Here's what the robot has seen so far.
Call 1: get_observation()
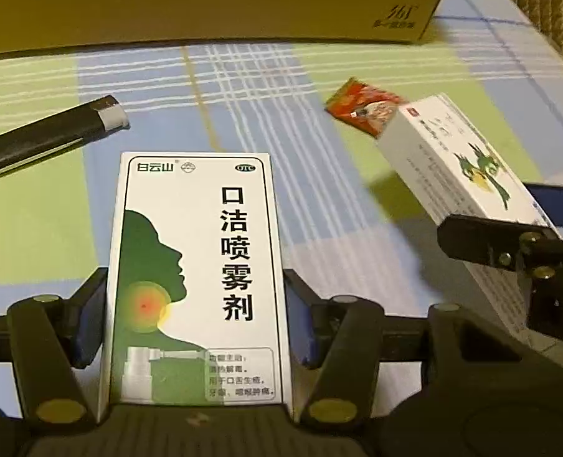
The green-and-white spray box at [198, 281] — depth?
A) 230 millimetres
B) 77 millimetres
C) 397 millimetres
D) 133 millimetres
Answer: D
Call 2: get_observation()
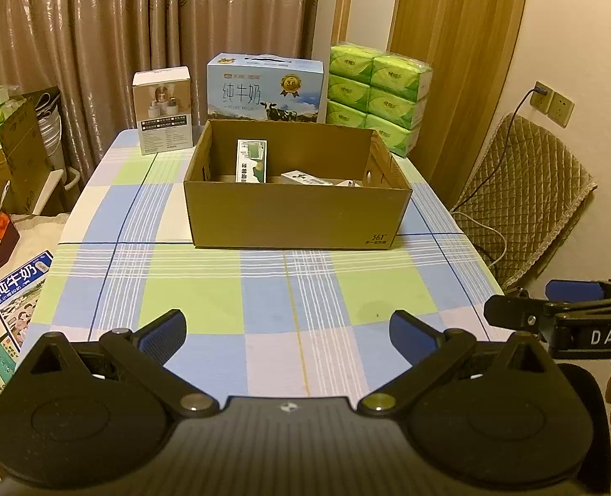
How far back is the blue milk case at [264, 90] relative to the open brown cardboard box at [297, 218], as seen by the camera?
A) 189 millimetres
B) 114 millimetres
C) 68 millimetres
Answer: A
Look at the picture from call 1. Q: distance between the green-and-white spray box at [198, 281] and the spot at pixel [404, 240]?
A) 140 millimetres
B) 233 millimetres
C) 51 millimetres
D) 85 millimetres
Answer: A
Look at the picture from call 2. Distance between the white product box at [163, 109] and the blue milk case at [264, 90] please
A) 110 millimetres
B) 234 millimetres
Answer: B
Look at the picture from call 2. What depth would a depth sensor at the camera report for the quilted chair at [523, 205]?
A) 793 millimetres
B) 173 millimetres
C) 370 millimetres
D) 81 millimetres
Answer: A
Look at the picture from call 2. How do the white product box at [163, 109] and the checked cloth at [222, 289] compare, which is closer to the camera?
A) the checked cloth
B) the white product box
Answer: A
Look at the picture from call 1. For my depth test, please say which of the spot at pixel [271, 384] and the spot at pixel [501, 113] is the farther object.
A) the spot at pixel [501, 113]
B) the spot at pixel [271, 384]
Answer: A
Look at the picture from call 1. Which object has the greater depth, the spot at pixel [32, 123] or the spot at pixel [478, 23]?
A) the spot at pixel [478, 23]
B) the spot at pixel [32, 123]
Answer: A
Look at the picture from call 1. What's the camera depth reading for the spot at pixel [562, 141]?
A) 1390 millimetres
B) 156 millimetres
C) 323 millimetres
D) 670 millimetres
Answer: C
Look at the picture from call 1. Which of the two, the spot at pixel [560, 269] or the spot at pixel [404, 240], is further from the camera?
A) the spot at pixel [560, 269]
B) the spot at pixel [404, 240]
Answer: B
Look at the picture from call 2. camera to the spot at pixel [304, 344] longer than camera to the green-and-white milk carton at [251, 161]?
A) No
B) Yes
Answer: A
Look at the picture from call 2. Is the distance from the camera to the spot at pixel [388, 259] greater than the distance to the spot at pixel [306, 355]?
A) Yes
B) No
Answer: A
